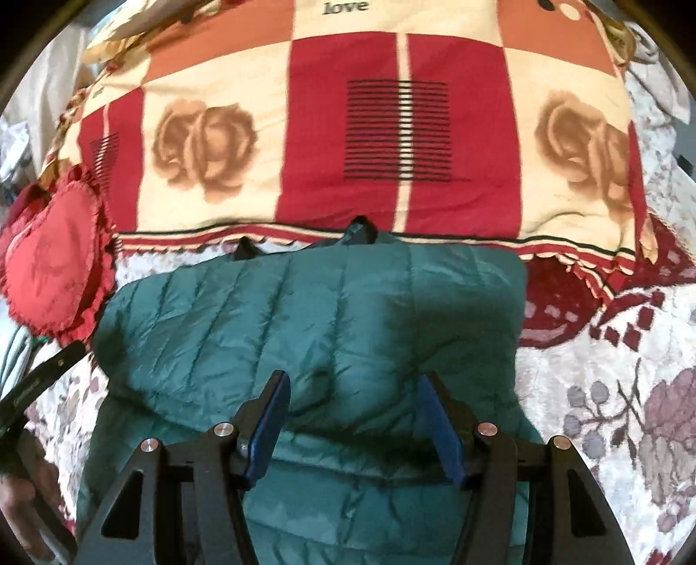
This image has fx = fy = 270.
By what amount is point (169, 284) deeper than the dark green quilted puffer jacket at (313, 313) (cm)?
5.2 cm.

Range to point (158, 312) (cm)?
22.0 cm.

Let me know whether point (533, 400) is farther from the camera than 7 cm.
Yes.

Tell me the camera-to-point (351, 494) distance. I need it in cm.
13.3 cm.

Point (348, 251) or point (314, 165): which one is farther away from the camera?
Point (314, 165).

